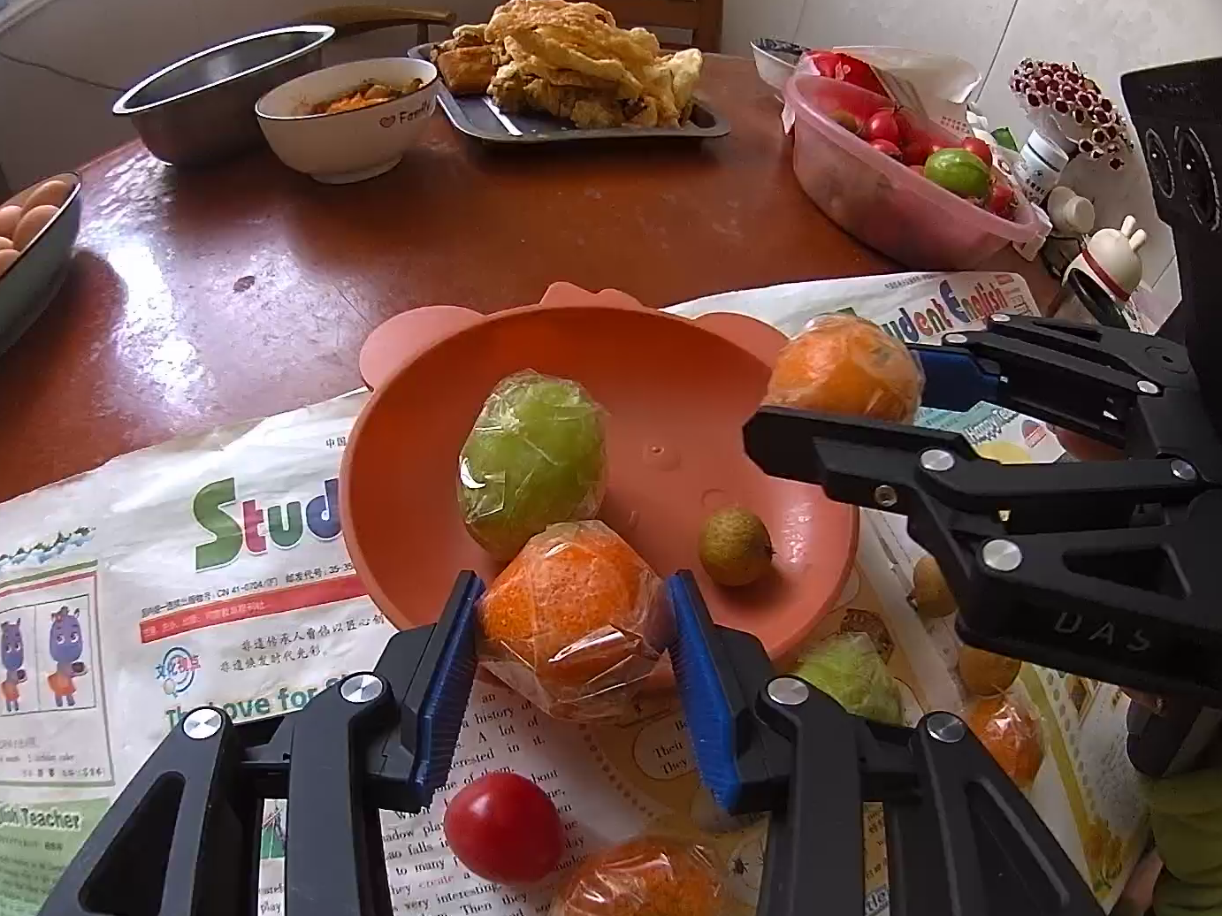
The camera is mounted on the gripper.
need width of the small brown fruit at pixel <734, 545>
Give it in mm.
22 millimetres
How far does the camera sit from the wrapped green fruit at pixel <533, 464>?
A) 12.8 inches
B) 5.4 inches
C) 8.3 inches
B
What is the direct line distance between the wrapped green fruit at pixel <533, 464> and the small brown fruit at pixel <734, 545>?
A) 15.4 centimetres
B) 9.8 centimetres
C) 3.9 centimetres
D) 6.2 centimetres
D
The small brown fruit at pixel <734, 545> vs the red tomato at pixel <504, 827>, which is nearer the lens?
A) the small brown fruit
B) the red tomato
B
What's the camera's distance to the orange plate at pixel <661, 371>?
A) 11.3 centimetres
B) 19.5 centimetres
B
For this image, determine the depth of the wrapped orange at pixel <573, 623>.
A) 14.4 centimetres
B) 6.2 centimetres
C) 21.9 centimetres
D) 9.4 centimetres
D
